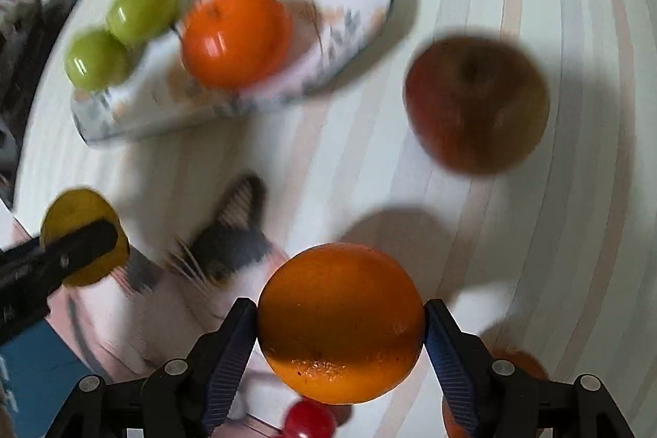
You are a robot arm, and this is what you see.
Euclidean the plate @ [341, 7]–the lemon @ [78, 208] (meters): 0.181
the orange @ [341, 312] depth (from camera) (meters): 0.096
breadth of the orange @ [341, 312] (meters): 0.058
